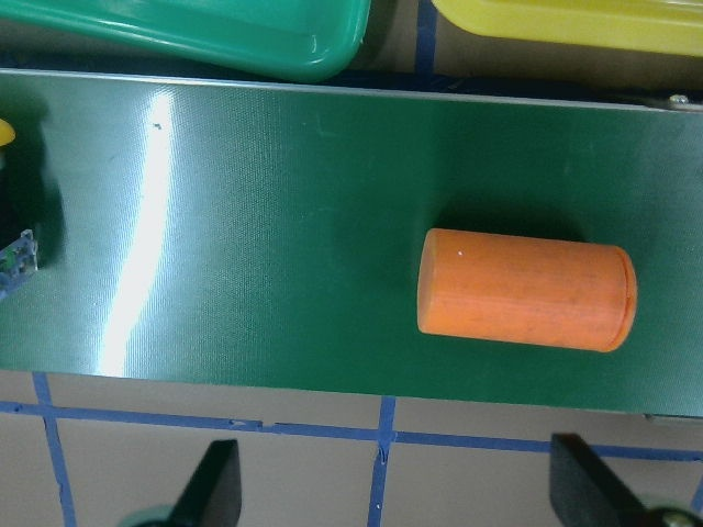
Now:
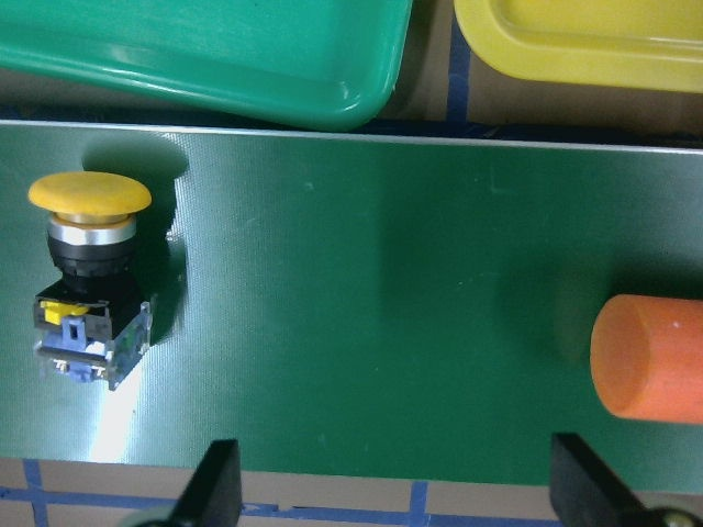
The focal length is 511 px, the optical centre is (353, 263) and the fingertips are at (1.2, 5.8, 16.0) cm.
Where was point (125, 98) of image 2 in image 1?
[114, 47]
